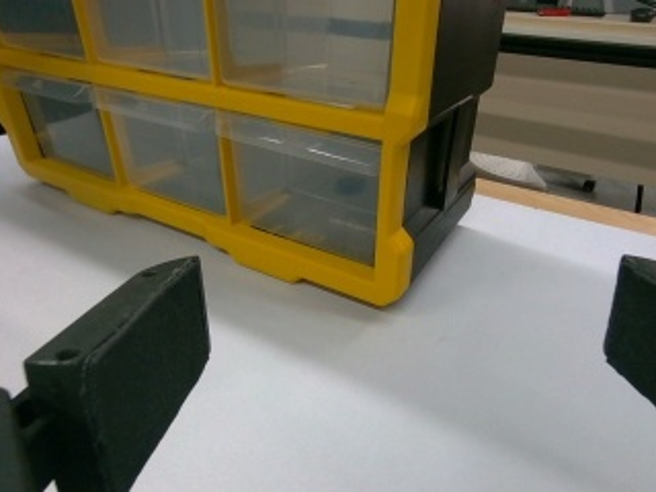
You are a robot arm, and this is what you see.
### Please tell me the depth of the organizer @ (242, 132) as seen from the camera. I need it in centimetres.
~27.2cm.

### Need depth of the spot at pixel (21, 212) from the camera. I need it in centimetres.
~39.7cm.

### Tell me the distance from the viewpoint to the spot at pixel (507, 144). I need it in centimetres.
~138.1cm.

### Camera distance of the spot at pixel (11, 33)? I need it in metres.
~0.379m.

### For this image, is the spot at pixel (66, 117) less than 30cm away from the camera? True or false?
False.

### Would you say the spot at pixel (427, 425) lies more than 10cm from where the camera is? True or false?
True.

